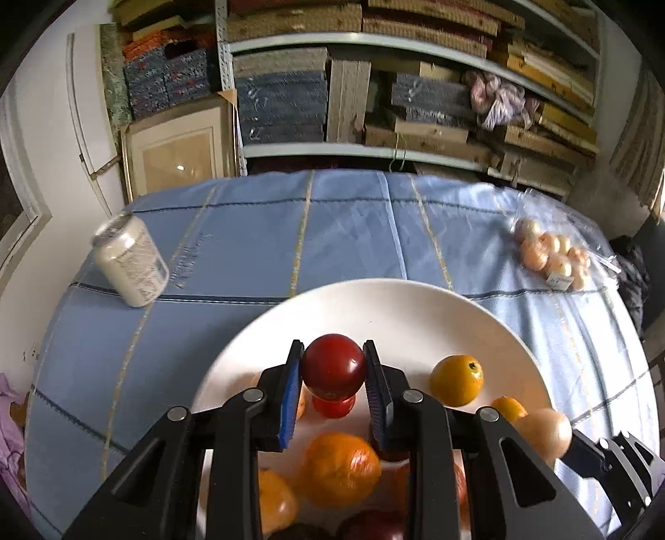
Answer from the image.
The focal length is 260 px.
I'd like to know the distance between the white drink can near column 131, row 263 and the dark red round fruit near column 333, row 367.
Approximately 8.3 inches
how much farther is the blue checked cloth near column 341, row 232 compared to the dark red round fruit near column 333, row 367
Approximately 7.6 inches
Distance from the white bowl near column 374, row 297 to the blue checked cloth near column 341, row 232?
Approximately 4.8 inches
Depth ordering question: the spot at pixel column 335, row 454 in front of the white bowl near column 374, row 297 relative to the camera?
Yes
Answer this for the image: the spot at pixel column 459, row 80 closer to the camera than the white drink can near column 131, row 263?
No
